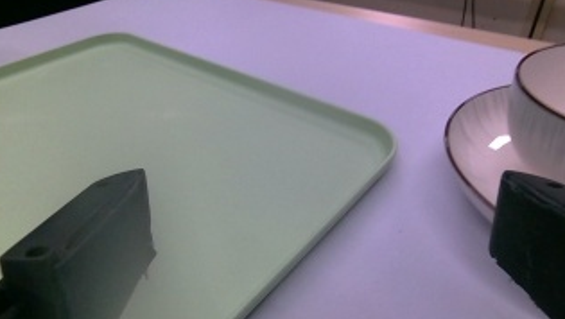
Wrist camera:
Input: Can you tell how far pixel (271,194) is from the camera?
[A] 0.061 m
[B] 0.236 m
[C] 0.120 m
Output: [B]
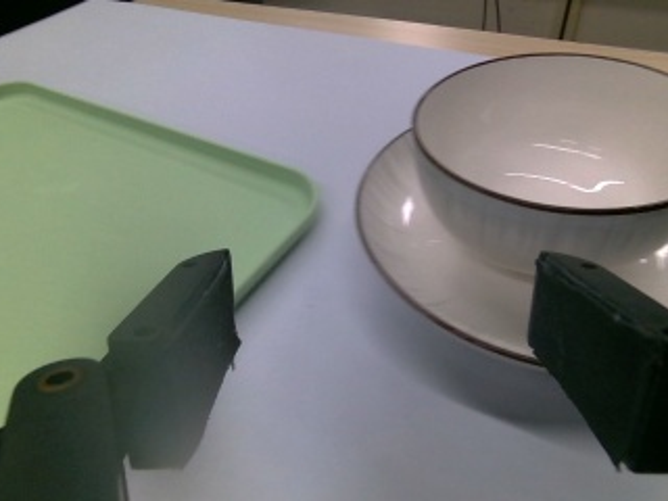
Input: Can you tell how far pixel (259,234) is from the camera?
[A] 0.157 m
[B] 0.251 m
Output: [B]
